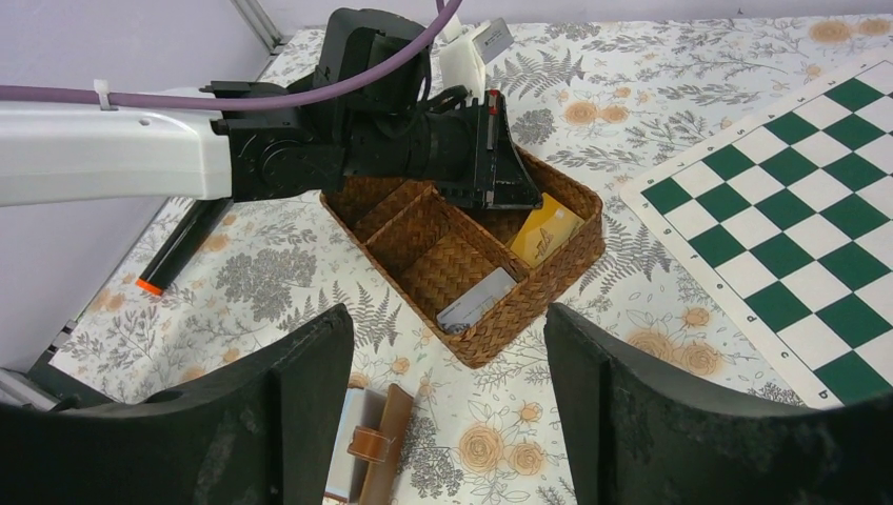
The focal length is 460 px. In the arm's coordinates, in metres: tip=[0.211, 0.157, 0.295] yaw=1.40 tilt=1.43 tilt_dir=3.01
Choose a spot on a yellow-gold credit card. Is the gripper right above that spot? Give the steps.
Yellow-gold credit card: pixel (553, 223)
Going straight down, the gripper lands at: (551, 448)
Gap right in the image ≈ 0.030 m
Gap up in the image ≈ 0.204 m
Image right, in the arm's axes = (cos(yaw), sin(yaw)) = (cos(1.40), sin(1.40)) = (0.170, 0.985)
Image up, in the arm's axes = (-sin(yaw), cos(yaw)) = (-0.985, 0.170)
Move = gap right × image right + gap up × image up = 0.030 × (0.170, 0.985) + 0.204 × (-0.985, 0.170) = (-0.196, 0.064) m
New position = tip + move = (0.211, 0.157) + (-0.196, 0.064) = (0.015, 0.221) m
Length of the move = √((-0.196)² + 0.064²) = 0.206 m
Lined up (within 0.02 m)? 0.206 ≥ 0.02, so no
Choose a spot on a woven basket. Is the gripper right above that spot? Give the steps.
Woven basket: pixel (435, 247)
Going straight down, the gripper lands at: (551, 448)
Gap right in the image ≈ -0.106 m
Gap up in the image ≈ 0.221 m
Image right, in the arm's axes = (cos(yaw), sin(yaw)) = (cos(1.40), sin(1.40)) = (0.170, 0.985)
Image up, in the arm's axes = (-sin(yaw), cos(yaw)) = (-0.985, 0.170)
Move = gap right × image right + gap up × image up = -0.106 × (0.170, 0.985) + 0.221 × (-0.985, 0.170) = (-0.236, -0.067) m
New position = tip + move = (0.211, 0.157) + (-0.236, -0.067) = (-0.025, 0.090) m
Length of the move = √((-0.236)² + (-0.067)²) = 0.245 m
Lined up (within 0.02 m)? 0.245 ≥ 0.02, so no
